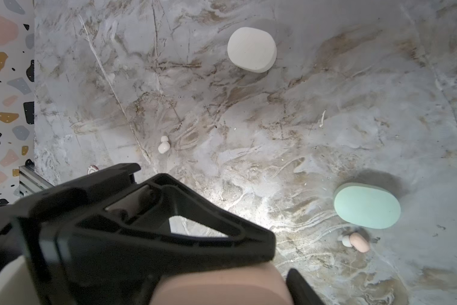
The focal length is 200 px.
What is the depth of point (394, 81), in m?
0.208
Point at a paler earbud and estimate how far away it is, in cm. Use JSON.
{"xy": [163, 146], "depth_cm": 32.9}
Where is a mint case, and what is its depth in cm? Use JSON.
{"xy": [367, 206], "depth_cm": 21.4}
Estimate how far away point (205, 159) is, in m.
0.315
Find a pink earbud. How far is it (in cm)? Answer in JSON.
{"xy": [357, 242], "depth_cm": 23.3}
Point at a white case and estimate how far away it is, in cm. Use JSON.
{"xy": [250, 49], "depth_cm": 23.9}
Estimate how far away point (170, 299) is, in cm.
7.4
